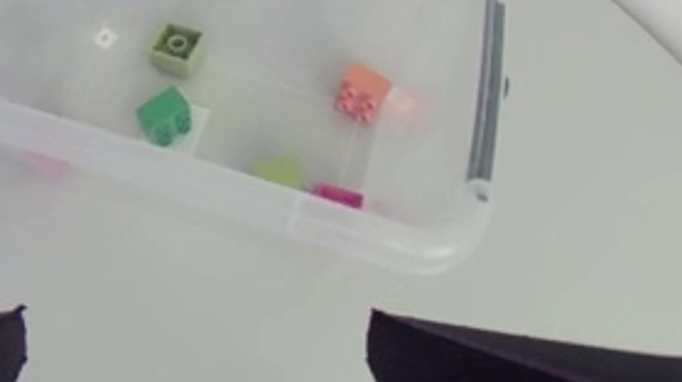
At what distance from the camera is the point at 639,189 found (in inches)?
17.27

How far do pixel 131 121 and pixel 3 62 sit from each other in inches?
4.24

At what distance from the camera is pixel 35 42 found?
32.2cm

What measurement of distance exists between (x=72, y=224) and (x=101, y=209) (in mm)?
23

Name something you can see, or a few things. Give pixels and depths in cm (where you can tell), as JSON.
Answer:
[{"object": "orange brick", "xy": [366, 91], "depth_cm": 38.1}, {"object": "magenta brick", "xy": [337, 194]}, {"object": "dark green brick", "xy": [165, 118], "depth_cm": 35.1}, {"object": "lime brick", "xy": [280, 167]}, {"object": "olive brick", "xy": [180, 45], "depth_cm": 38.7}]

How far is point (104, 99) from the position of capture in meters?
0.38

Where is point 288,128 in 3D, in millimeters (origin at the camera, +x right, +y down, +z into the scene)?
(-37, -45, 397)

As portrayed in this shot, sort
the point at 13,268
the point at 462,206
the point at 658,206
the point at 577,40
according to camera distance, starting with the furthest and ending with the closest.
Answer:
1. the point at 577,40
2. the point at 658,206
3. the point at 13,268
4. the point at 462,206

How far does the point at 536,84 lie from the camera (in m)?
0.45

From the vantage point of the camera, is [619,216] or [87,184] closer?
[87,184]

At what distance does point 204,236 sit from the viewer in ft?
1.19

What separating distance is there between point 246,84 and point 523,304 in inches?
10.21

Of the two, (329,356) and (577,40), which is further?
(577,40)

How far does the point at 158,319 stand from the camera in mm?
338

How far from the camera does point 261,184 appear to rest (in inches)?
7.79

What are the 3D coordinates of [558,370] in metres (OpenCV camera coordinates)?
(0.027, 0.021, 0.060)

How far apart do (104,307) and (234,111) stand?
0.544ft

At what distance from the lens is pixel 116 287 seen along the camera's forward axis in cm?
33.9
